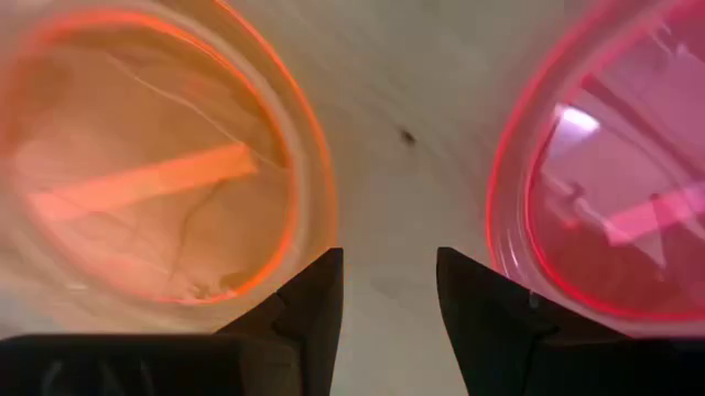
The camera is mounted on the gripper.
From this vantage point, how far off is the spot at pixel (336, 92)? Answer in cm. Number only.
12.3

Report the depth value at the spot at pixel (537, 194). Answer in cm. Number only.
12.9

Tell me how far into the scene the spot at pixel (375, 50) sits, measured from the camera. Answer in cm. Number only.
11.6

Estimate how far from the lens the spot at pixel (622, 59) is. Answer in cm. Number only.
10.9

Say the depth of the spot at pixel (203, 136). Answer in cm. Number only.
13.5

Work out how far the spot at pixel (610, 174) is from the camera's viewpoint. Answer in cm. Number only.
12.3

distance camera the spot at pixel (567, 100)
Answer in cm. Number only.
11.6

